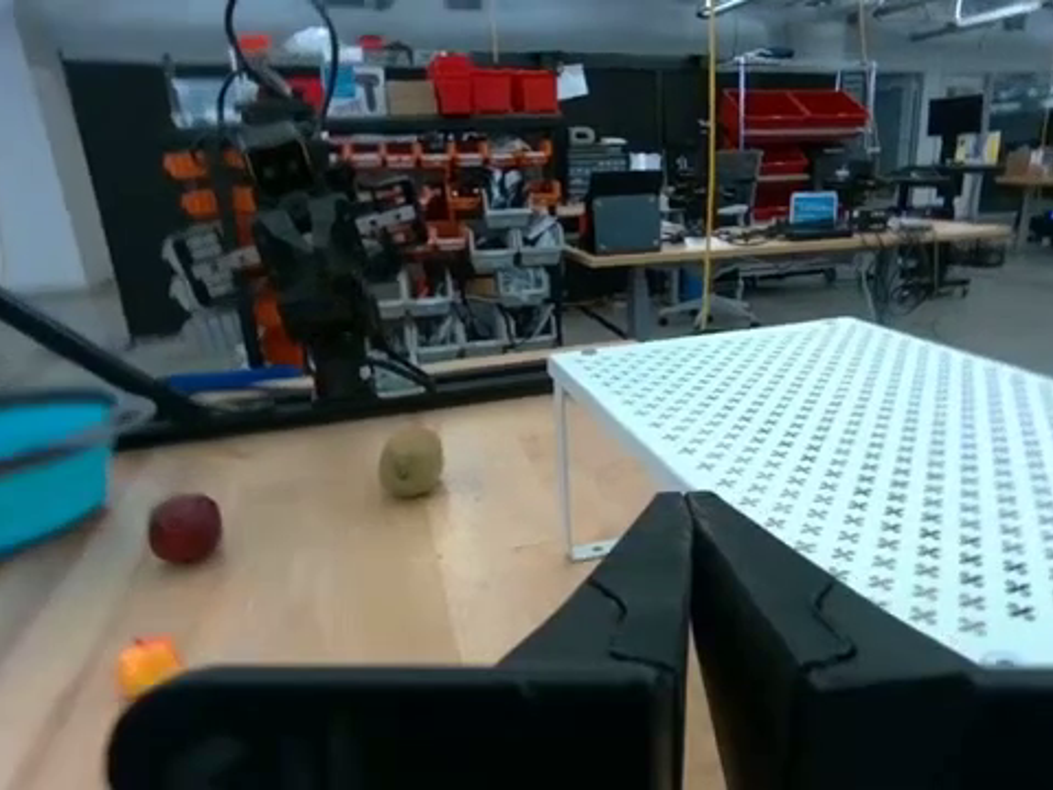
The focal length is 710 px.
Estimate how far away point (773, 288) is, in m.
4.996
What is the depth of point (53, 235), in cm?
432.0
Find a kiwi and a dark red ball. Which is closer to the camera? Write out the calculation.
Kiwi: pixel (413, 453), depth: about 54.6 cm
Dark red ball: pixel (183, 527), depth: about 45.9 cm
Compare the depths: 45.9 < 54.6
Answer: dark red ball
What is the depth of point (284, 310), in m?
0.677
